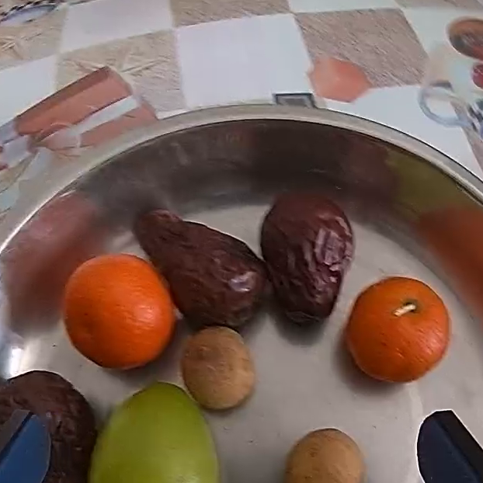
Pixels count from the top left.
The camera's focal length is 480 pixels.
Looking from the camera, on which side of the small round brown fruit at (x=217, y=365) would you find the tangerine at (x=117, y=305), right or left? left
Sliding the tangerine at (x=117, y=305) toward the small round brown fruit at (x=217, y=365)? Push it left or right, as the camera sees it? right
